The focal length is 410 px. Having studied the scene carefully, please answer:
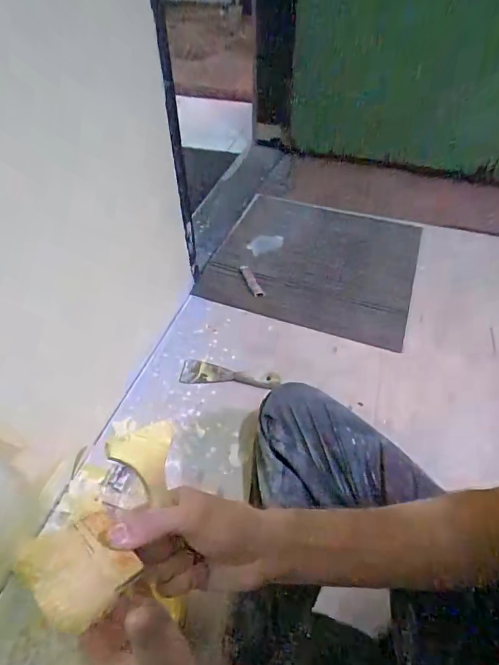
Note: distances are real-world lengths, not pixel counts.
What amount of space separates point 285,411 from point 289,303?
1.526ft

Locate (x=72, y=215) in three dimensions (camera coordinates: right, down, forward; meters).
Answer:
(-0.449, -0.297, 1.039)

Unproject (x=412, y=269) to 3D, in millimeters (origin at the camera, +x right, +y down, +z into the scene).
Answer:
(436, -169, 1098)

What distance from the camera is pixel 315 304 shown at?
1080 mm

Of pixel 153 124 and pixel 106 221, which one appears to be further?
pixel 106 221

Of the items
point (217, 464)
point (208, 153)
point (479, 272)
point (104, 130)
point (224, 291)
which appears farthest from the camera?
point (208, 153)

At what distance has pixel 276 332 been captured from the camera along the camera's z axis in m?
0.868

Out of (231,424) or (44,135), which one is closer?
(231,424)

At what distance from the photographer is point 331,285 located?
3.475ft

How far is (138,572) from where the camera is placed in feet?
0.928

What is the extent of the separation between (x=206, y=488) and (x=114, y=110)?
2.213ft

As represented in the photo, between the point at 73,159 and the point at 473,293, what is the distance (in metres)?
1.126

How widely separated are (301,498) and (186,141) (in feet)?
5.001

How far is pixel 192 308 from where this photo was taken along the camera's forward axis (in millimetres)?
931

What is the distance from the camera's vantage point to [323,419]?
1.963ft

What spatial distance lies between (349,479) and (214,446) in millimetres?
261

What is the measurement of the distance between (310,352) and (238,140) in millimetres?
1167

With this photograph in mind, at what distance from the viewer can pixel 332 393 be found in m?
0.792

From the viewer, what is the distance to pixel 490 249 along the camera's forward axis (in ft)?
3.755

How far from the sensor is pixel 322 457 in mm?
561

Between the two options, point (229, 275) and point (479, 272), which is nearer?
point (229, 275)

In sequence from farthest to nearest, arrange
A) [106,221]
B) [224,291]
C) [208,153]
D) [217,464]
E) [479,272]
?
[208,153] → [479,272] → [106,221] → [224,291] → [217,464]

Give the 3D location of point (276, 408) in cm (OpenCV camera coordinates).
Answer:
(4.0, 11.3, 61.4)
